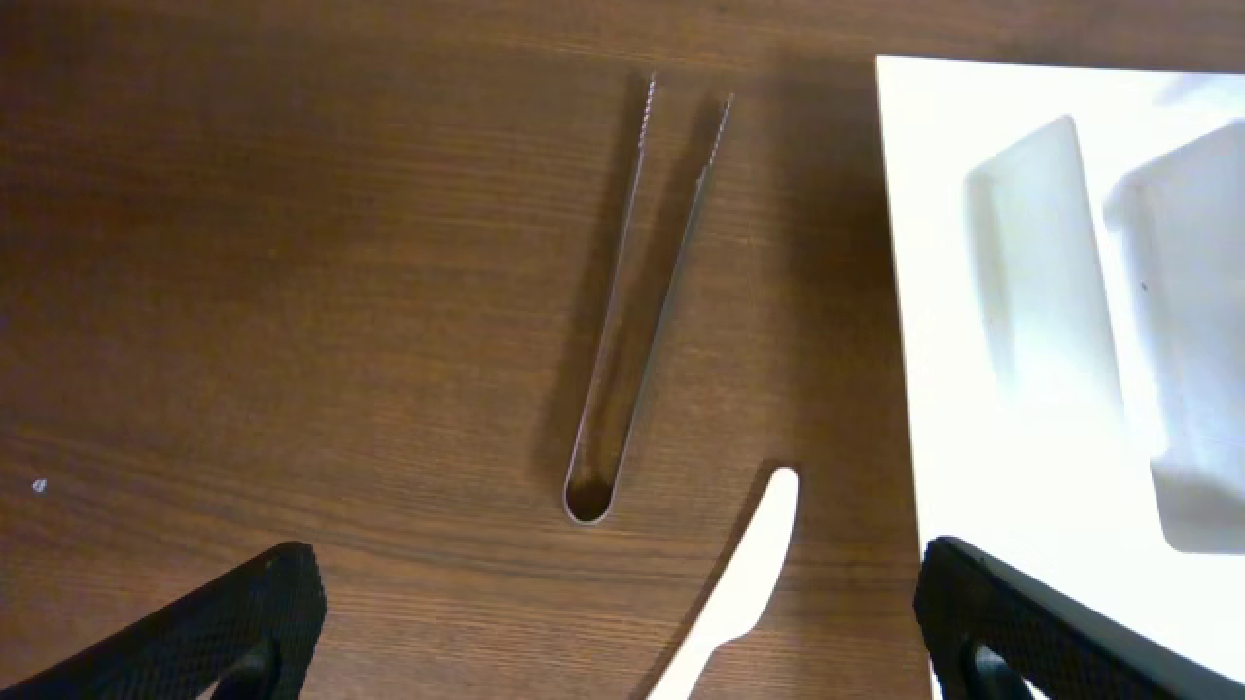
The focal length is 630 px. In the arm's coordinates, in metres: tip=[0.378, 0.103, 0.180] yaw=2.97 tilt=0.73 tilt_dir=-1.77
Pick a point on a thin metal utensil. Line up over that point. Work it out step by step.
Thin metal utensil: pixel (598, 504)
Spot straight below the gripper: (610, 544)
Gap right in the image ≈ -0.005 m
Gap up in the image ≈ 0.017 m
Image right, in the arm's axes = (cos(yaw), sin(yaw)) = (cos(2.97), sin(2.97)) = (-0.985, 0.171)
Image up, in the arm's axes = (-sin(yaw), cos(yaw)) = (-0.171, -0.985)
Move = gap right × image right + gap up × image up = -0.005 × (-0.985, 0.171) + 0.017 × (-0.171, -0.985) = (0.002, -0.018) m
Goal = tip + move = (0.378, 0.103) + (0.002, -0.018) = (0.380, 0.085) m
Length of the move = √(0.002² + (-0.018)²) = 0.018 m
Lined up before the move (within 0.02 m)? 0.018 < 0.02, so yes
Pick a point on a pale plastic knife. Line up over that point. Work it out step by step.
Pale plastic knife: pixel (736, 601)
Spot straight below the gripper: (610, 544)
Gap right in the image ≈ 0.056 m
Gap up in the image ≈ -0.024 m
Image right, in the arm's axes = (cos(yaw), sin(yaw)) = (cos(2.97), sin(2.97)) = (-0.985, 0.171)
Image up, in the arm's axes = (-sin(yaw), cos(yaw)) = (-0.171, -0.985)
Move = gap right × image right + gap up × image up = 0.056 × (-0.985, 0.171) + (-0.024) × (-0.171, -0.985) = (-0.051, 0.033) m
Goal = tip + move = (0.378, 0.103) + (-0.051, 0.033) = (0.327, 0.136) m
Length of the move = √((-0.051)² + 0.033²) = 0.061 m
Lined up before the move (within 0.02 m)? 0.061 ≥ 0.02, so no
